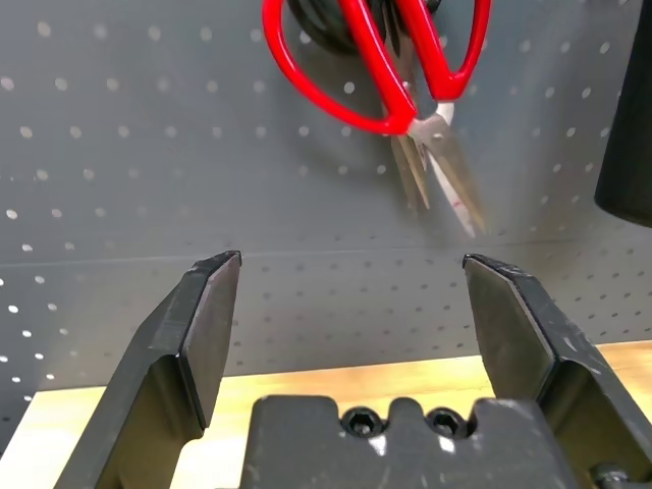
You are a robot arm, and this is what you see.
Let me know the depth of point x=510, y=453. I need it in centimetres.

Around 5.5 cm.

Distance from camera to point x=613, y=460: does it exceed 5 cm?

yes

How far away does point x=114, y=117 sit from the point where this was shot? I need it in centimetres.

About 20.4 cm.

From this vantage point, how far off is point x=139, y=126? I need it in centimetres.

Maybe 20.8 cm.

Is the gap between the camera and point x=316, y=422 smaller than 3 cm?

no

